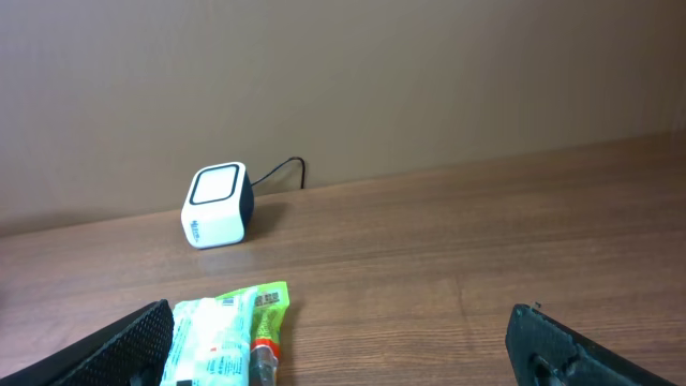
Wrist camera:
[request] How far to go forward till I'm level with the packet at pixel <272, 301>? Tell me briefly.
[reply] 19.7 cm from the fingertips.
[request] Is the packet at pixel <272, 301> left or right of the gripper, and by how much? Tell me briefly.
[reply] That's 6.8 cm left.
